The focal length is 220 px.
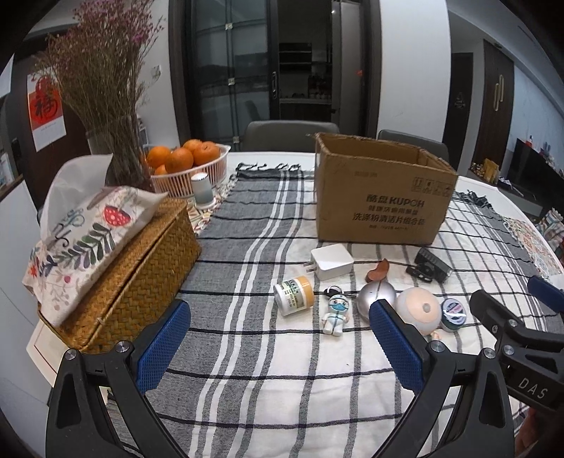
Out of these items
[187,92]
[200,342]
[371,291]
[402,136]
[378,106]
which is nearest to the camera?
[200,342]

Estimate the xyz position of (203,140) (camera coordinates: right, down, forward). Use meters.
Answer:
(-0.659, -0.861, 1.667)

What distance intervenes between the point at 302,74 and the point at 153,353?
3897mm

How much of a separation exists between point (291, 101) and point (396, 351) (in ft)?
11.582

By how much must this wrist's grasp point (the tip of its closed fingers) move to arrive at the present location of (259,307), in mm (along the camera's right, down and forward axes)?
(-25, 52, 136)

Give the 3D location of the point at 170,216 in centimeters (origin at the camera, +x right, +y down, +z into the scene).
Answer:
(-14.8, -3.1, 26.5)

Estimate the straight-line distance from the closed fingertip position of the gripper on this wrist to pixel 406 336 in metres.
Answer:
0.079

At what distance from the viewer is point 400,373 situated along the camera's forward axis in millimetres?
66

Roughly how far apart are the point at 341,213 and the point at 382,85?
1438 mm

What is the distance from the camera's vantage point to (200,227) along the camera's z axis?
0.406 m

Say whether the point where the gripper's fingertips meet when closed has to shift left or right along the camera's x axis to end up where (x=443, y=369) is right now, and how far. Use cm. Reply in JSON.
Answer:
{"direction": "right", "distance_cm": 5.7}

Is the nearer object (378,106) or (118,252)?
(118,252)

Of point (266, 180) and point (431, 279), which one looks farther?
point (266, 180)

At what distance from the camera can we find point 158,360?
6.9 centimetres

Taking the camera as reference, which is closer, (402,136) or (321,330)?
(321,330)

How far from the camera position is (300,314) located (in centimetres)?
25.7

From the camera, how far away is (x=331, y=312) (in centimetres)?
24.1

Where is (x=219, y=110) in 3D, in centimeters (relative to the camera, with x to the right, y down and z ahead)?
(-49.0, -104.7, 148.3)

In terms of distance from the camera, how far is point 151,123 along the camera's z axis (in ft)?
4.717

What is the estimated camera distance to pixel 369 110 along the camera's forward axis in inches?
49.22

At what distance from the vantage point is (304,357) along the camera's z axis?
21.4 centimetres

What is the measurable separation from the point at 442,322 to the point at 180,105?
6.391 ft

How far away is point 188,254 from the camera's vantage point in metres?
0.305

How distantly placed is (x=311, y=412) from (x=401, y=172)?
318mm

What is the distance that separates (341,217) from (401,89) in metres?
1.496

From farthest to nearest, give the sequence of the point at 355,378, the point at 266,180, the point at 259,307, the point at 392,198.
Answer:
1. the point at 266,180
2. the point at 392,198
3. the point at 259,307
4. the point at 355,378

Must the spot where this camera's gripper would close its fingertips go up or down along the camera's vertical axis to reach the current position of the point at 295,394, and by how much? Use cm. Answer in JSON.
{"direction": "down", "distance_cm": 12.4}
